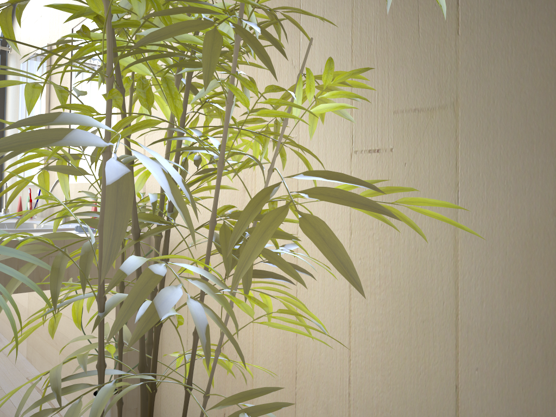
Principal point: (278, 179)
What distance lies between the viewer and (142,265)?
186 centimetres

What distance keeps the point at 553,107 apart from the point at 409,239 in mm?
366

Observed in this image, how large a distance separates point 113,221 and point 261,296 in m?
0.62

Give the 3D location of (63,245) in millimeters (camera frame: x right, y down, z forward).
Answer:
(-746, 228, 1670)

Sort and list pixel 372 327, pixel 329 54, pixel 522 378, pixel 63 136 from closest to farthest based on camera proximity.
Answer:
pixel 63 136, pixel 522 378, pixel 372 327, pixel 329 54

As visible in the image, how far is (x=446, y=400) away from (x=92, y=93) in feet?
7.00

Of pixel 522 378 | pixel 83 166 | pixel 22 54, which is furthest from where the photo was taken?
pixel 22 54

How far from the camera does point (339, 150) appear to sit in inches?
45.5

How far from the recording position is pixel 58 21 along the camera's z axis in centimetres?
287

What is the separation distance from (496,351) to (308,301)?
18.8 inches

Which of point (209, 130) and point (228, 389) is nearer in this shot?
point (209, 130)

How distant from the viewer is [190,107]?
5.54 feet

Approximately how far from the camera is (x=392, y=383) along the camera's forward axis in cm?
102

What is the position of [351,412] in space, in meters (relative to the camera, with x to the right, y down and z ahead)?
(0.17, 0.54, 1.10)

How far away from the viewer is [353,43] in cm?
113

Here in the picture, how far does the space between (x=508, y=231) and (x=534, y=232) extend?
0.04 m

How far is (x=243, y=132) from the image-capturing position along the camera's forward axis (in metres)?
0.87

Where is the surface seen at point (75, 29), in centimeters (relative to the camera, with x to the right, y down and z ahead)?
(-112, -83, 265)

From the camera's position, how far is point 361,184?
52 cm

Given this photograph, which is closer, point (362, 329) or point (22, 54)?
point (362, 329)

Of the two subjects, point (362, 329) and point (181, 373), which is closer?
point (362, 329)

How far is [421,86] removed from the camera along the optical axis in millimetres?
991

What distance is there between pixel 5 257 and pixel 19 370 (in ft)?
7.46
